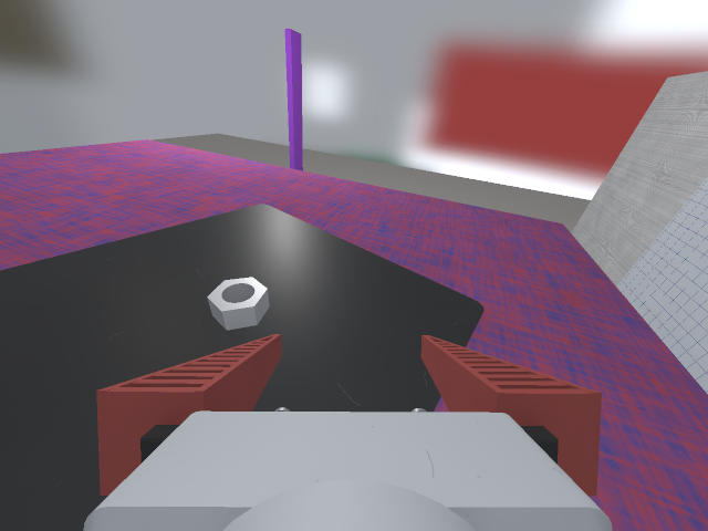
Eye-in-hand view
* **point-to-point distance the point at (106, 167)–the nut at (240, 311):** 55 cm
* **the point at (591, 351) depth:** 22 cm
* **estimated depth of the nut at (240, 311):** 19 cm
* **closer to camera (the point at (522, 337) vs the point at (106, 167)):** the point at (522, 337)
* **the point at (350, 187) z-depth:** 55 cm
* **nearer item, the point at (535, 235) vs the point at (176, 167):** the point at (535, 235)
